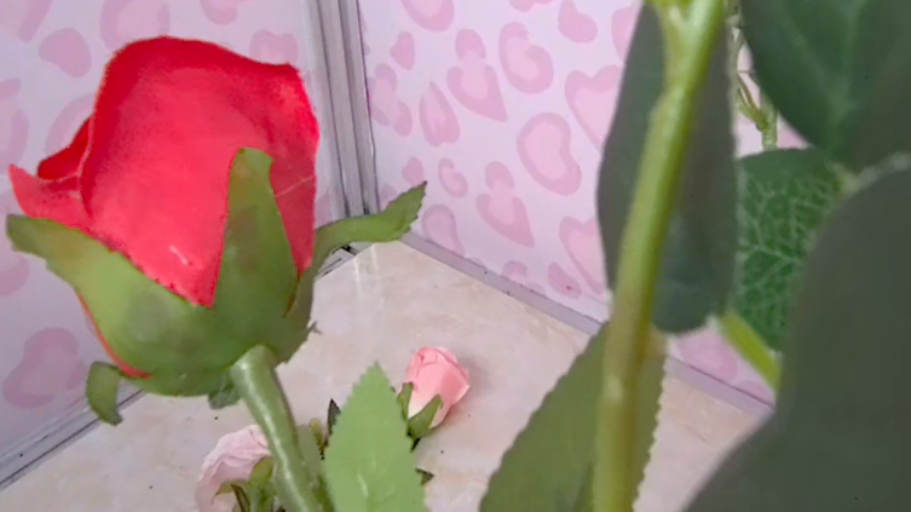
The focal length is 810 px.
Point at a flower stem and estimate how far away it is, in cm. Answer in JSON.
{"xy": [258, 370], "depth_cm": 14.8}
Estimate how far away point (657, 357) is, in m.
0.092
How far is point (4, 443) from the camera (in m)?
0.648
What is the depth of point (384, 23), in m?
0.768
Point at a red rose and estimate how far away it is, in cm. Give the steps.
Location: (192, 103)
Endpoints: (135, 264), (245, 57)
Span in pixels = √((245 - 135)² + (264 - 57)²) = 234 px
True span ≈ 4.3 cm
Distance = focal length · true span / span in pixels = 810 · 4.3 / 234 = 14.9 cm
